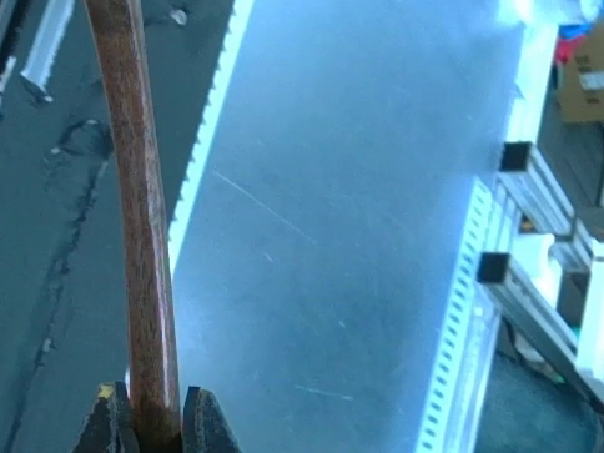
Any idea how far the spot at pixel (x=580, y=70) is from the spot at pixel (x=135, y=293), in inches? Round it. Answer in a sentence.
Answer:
The estimated distance from the spot at pixel (x=135, y=293) to the spot at pixel (x=580, y=70) is 137 inches.
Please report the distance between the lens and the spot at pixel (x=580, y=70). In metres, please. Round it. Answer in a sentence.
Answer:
Measured from the camera, the spot at pixel (x=580, y=70) is 3.37 metres away.
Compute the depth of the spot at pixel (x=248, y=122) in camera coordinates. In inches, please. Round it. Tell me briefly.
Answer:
The depth of the spot at pixel (x=248, y=122) is 18 inches.
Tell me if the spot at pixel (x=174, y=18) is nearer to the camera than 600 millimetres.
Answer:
yes
